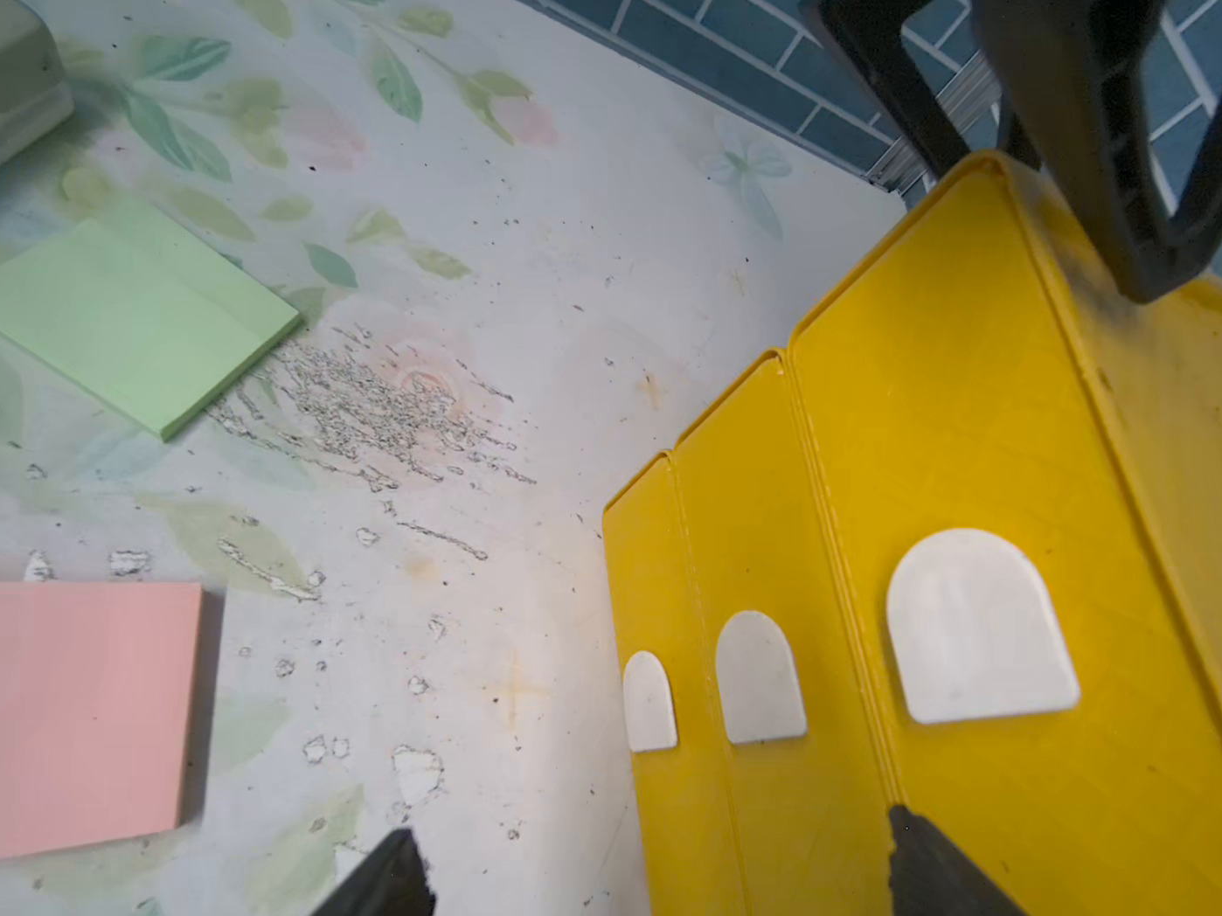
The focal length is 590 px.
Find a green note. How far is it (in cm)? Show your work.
Location: (120, 301)
Endpoints: (72, 379), (181, 228)
Apparent size = sqrt((181 - 72)^2 + (379 - 228)^2) = 186 px
Real size ≈ 7.7 cm
Distance from the camera = focal length * real size / apparent size = 590 * 7.7 / 186 = 24.4 cm
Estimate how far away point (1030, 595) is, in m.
0.12
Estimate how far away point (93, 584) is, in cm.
20.3
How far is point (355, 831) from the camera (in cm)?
22.1
